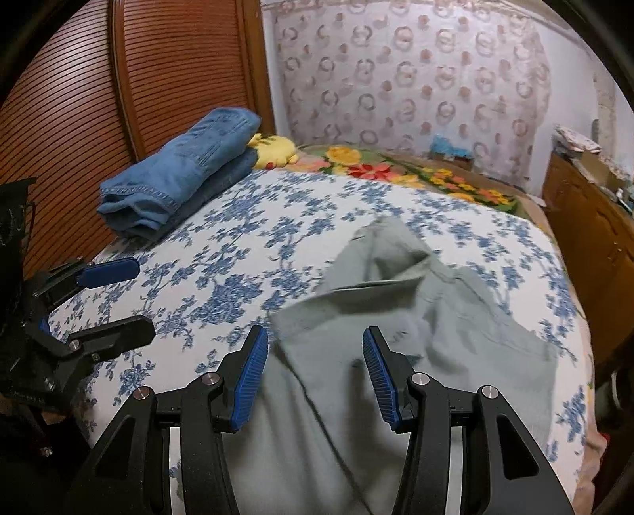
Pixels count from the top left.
distance the spot at pixel <333, 226> and the spot at pixel <321, 163>
A) 97 cm
B) 60 cm
A) 97 cm
Let me check the distance from the spot at pixel <355, 356> to the spot at pixel <474, 206>.
A) 60 cm
B) 29 cm
C) 7 cm
D) 14 cm
B) 29 cm
Say which is more distant from the camera: the spot at pixel <491, 340> or the spot at pixel <177, 354>.
A) the spot at pixel <491, 340>
B) the spot at pixel <177, 354>
B) the spot at pixel <177, 354>
am i right that the spot at pixel <355, 356> is further from camera than the spot at pixel <474, 206>
A) Yes
B) No
B) No
